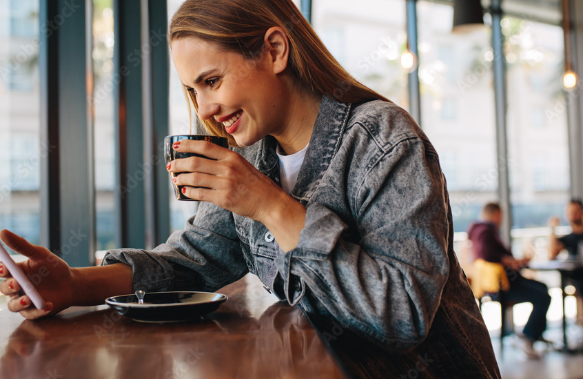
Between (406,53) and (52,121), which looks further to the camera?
(406,53)

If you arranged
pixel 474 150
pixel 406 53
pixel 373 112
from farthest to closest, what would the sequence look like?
pixel 474 150, pixel 406 53, pixel 373 112

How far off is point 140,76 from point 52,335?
9.39ft

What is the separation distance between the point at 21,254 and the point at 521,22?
20.5 ft

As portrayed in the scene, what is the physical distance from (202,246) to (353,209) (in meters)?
0.44

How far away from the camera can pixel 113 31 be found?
3.32 m

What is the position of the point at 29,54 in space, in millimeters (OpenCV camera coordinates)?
(-1373, -710, 2743)

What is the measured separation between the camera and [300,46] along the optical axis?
1.07 m

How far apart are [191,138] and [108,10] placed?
9.37 ft

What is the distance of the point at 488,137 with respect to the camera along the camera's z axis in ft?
18.5

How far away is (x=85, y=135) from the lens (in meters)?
2.84

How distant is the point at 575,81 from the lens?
577 centimetres

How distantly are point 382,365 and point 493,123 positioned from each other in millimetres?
5328

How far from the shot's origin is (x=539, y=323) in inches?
183

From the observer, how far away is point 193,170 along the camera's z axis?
2.81 feet

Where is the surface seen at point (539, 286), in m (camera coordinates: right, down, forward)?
(2.30, 0.90, 4.73)

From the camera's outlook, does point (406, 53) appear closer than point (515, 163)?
Yes

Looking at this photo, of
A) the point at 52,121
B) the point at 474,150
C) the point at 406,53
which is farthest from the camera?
the point at 474,150

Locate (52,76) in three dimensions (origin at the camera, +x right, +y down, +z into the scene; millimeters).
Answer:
(-1260, -598, 2755)

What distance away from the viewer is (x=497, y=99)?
5645 millimetres

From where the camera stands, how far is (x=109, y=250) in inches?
45.8

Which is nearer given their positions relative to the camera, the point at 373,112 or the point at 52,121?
the point at 373,112

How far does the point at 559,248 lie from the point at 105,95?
4715 mm
